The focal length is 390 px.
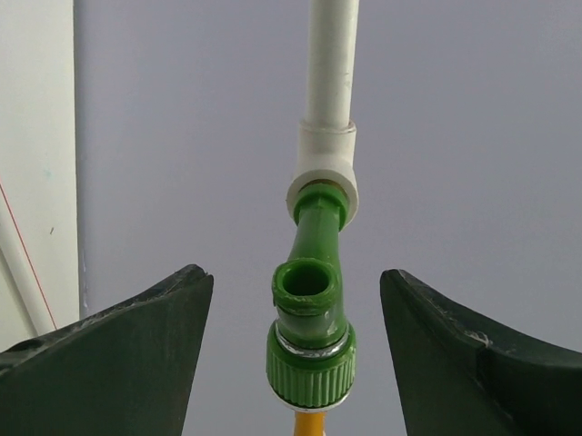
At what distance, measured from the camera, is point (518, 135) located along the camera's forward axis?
63.4 cm

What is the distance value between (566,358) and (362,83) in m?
0.646

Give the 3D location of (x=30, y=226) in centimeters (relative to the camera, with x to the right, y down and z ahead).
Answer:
(-35.3, 1.2, 53.8)

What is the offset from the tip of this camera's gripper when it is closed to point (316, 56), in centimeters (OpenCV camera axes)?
(1.1, -9.8, 4.5)

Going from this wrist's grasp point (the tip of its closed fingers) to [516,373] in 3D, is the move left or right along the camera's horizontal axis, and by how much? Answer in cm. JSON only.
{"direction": "right", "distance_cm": 3.1}

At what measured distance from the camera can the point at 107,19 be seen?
64.0cm

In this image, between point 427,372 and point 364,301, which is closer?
point 427,372

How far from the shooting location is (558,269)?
0.648m

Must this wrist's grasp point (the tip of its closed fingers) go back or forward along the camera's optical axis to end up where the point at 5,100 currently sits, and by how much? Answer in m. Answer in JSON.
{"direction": "forward", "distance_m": 0.335}

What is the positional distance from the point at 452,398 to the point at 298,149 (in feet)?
0.532

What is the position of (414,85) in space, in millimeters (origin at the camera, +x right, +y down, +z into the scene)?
(203, -217, 636)

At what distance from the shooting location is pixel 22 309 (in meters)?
0.523

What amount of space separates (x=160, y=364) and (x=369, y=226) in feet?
1.927

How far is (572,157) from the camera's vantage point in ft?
2.074

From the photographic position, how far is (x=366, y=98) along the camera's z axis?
0.640 metres

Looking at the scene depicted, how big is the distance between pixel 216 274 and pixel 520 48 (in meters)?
0.630

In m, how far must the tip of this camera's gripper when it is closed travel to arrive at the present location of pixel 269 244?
0.526

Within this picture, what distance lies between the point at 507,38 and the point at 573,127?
18.3 centimetres

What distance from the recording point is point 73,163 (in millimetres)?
641

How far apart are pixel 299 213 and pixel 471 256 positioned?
0.555 m

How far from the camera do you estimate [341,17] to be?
18.6 cm

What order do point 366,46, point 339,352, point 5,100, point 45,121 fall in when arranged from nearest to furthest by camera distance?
point 339,352 → point 5,100 → point 45,121 → point 366,46

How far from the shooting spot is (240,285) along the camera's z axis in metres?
0.680

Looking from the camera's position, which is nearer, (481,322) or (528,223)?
(481,322)

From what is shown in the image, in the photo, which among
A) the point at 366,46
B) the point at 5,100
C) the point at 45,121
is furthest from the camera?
the point at 366,46

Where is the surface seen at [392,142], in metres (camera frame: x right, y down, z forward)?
(0.168, -0.126, 0.644)
